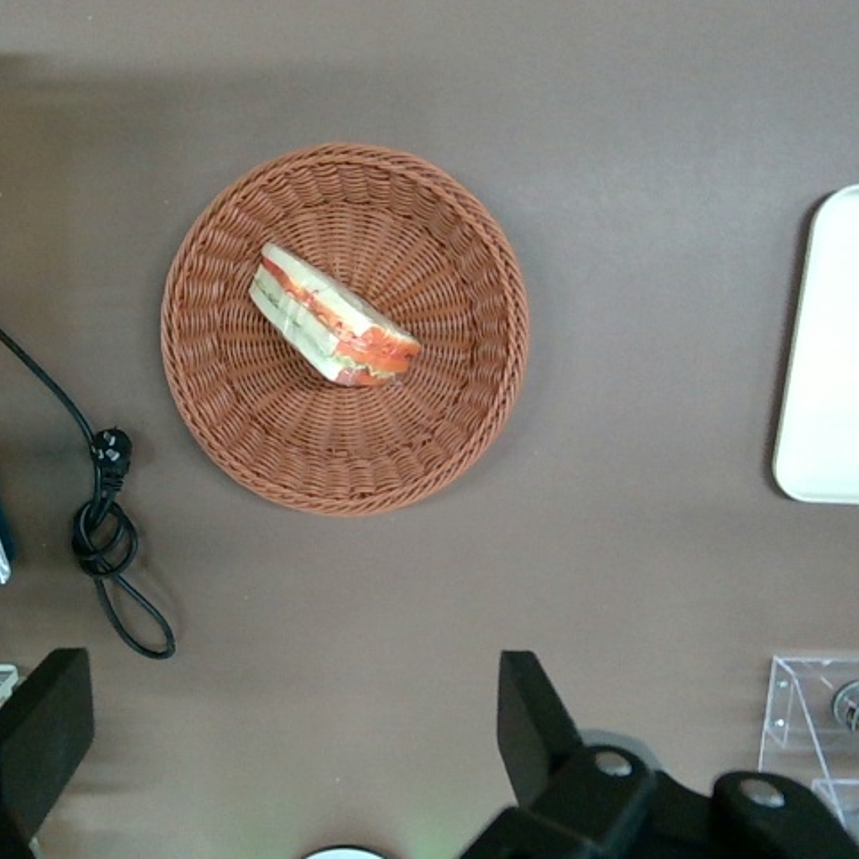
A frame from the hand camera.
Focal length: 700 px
<question>Quick check: width of the basket? I need it in cm.</question>
<answer>About 29.5 cm</answer>
<question>How wide should I open the fingers to get around the sandwich? I need it in cm.</question>
<answer>About 5.8 cm</answer>
<question>Tell me the distance between the camera and the basket. I need it in cm.</question>
<answer>About 57.0 cm</answer>
<question>Tell me the distance between the basket located at (435, 235) and the sandwich located at (328, 319). I need it in cm.</question>
<answer>About 14.1 cm</answer>
